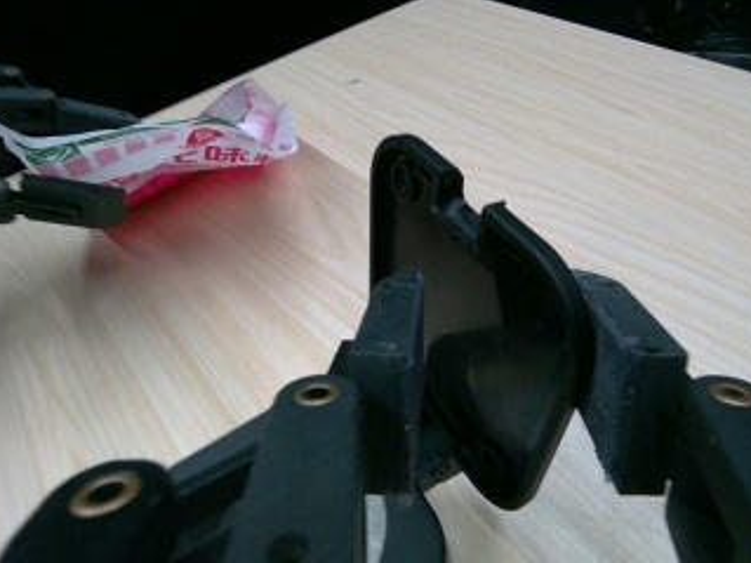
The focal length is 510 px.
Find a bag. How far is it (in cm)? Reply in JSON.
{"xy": [177, 144], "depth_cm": 28.8}
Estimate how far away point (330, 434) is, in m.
0.061
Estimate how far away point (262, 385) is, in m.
0.261
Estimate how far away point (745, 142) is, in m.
0.361
